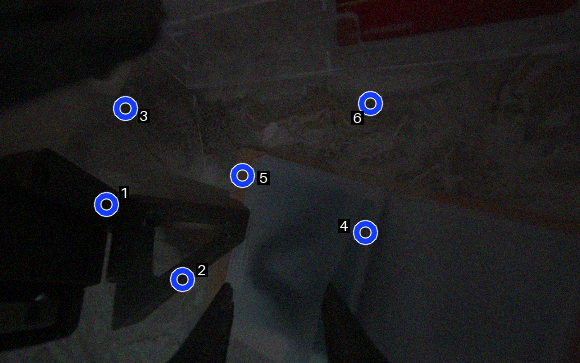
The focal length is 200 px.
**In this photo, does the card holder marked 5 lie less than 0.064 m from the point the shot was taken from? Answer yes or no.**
no

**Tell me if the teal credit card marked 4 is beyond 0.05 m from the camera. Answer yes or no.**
yes

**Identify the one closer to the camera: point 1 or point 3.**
point 1

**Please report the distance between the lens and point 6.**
0.10 m

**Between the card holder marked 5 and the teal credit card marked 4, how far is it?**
0.07 m

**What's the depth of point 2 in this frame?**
0.11 m

